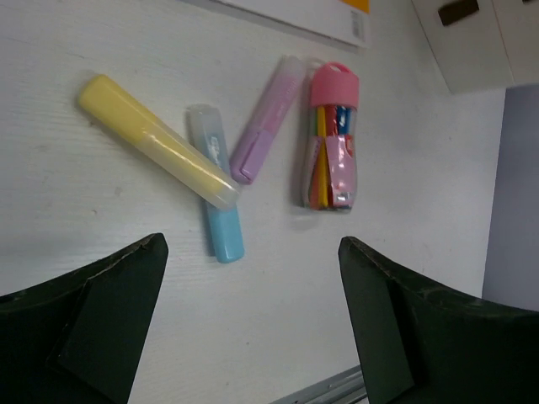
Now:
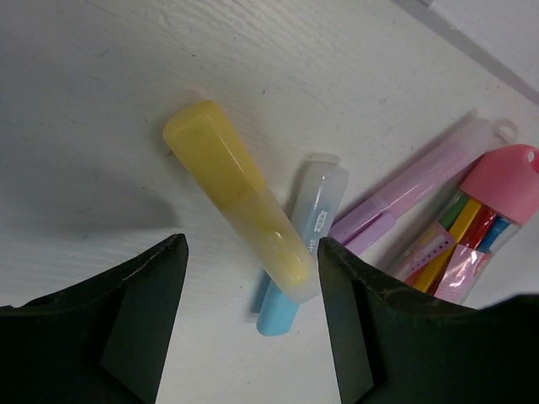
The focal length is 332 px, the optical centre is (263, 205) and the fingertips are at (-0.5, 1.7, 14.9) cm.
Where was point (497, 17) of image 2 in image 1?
out of view
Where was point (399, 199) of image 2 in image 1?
[265, 120]
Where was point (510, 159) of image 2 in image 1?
[325, 73]
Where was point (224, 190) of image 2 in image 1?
[133, 127]
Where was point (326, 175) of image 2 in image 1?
[202, 111]
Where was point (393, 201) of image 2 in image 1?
[262, 123]
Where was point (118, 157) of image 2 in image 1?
[55, 133]
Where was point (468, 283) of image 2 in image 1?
[350, 160]
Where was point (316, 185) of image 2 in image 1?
[199, 120]
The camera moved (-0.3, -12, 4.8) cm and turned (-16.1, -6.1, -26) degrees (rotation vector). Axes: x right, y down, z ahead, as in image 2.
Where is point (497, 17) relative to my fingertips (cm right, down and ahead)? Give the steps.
Same point in image 1: out of view, so can't triangulate
Depth by eye ≈ 14.1 cm
Right of the camera ≈ 10.1 cm
Down from the camera ≈ -8.1 cm
From the fingertips = (right, down, depth) - fingertips = (10.1, -8.1, 14.1) - (-0.5, 1.7, 14.9) = (10.6, -9.8, -0.8) cm
Would the fingertips close on that exact spot? no
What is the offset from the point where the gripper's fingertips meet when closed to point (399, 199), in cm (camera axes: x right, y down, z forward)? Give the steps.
Same point in image 1: (265, 120)
Lens distortion: small
Without the rotation = (265, 120) rotated by (16.1, 6.1, 26) degrees = (367, 31)
Shift in y = 31 - 199 = -168 px
Pixels from centre = 31 - 205 = -174 px
Depth = (focal length · move down - pixels from centre · move ahead) / shift = (332 · (-12) - (-174) · 4.8) / (-168) = (-3984 - (-835.2)) / (-168) = -3148.8 / (-168) = 18.7 cm
Right of the camera = (x - centre x) · depth / focal length = (399 - 263) · 18.7 / 332 = 7.7 cm
Down from the camera = (y - centre y) · depth / focal length = (199 - 205) · 18.7 / 332 = -0.3 cm
From the fingertips = (right, down, depth) - fingertips = (7.7, -0.3, 18.7) - (-0.5, 1.7, 14.9) = (8.2, -2.0, 3.8) cm
Would the fingertips close on that exact spot? no
